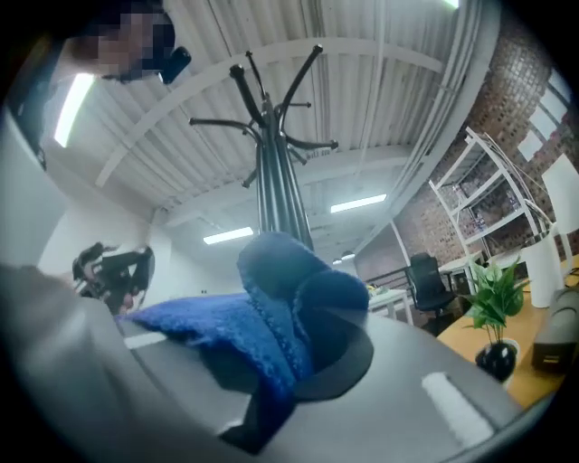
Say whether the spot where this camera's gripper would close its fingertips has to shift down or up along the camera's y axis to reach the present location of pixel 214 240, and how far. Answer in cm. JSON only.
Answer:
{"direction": "down", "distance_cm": 22.0}

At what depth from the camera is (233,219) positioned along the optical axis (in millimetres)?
3439

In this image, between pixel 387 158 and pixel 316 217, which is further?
pixel 316 217

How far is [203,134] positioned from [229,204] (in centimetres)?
124.1

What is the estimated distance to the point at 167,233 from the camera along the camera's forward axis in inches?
102.05

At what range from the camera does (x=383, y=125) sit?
5.404 ft

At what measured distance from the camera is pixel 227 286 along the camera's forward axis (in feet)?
14.952

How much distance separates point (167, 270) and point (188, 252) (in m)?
0.927

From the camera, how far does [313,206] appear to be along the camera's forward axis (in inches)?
139.24

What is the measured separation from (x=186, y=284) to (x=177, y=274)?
39.9cm

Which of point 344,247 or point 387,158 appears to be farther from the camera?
point 344,247

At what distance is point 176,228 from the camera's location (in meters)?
2.968

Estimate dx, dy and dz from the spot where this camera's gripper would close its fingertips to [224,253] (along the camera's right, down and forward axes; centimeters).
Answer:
(-252.3, 89.6, 465.0)

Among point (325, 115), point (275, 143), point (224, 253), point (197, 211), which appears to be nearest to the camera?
point (275, 143)

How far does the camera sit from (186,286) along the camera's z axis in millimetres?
2892

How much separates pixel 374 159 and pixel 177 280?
4.894m

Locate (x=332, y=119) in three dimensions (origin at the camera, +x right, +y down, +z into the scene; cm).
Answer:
(55.5, -151.3, 156.9)

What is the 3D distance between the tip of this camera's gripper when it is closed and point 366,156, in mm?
2594

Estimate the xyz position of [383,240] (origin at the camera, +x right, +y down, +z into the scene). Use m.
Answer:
(3.182, 0.415, 4.286)

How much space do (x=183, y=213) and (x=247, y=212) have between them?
145.5cm

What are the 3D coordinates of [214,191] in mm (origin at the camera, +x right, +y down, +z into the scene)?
(-1492, -713, 2373)

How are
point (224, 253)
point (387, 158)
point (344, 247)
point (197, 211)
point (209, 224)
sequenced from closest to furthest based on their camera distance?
point (387, 158) < point (197, 211) < point (209, 224) < point (224, 253) < point (344, 247)

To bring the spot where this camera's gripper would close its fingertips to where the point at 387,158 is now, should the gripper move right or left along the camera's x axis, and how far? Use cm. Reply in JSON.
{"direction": "right", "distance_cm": 163.0}

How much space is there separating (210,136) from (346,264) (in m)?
7.448

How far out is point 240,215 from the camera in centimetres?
335.0

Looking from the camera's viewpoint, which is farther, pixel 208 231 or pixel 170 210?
pixel 208 231

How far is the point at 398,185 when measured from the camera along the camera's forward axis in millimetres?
2606
